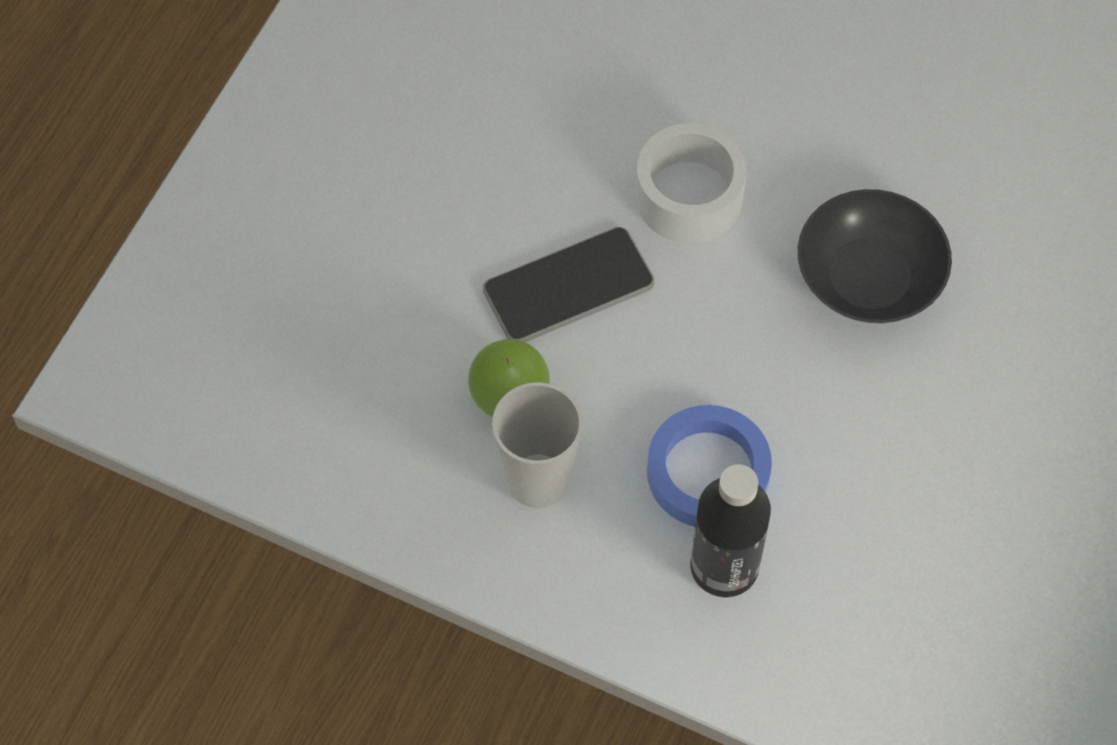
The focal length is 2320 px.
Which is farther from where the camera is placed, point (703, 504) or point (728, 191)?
point (728, 191)

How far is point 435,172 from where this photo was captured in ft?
7.06

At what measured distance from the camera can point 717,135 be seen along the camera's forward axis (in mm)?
2114

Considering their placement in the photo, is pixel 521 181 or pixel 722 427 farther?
pixel 521 181

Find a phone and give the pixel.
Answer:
[568,284]

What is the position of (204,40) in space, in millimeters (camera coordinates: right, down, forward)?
(-462, -433, 3035)

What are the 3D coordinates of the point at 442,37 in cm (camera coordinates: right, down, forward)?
(-11.1, -32.1, 222.1)

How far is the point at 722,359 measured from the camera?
2064mm

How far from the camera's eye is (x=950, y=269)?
206.4cm

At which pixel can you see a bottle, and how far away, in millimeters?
(729,533), 1849 millimeters

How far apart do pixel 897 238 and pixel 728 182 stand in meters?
0.16

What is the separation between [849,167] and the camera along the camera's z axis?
7.072ft

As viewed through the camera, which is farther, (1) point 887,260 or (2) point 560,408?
(1) point 887,260

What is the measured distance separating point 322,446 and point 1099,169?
0.76 meters

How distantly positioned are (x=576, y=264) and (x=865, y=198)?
0.881ft

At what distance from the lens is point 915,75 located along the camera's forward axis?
2.20m

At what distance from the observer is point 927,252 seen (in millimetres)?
2095

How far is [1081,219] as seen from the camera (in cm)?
213.0

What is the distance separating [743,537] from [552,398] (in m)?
0.20
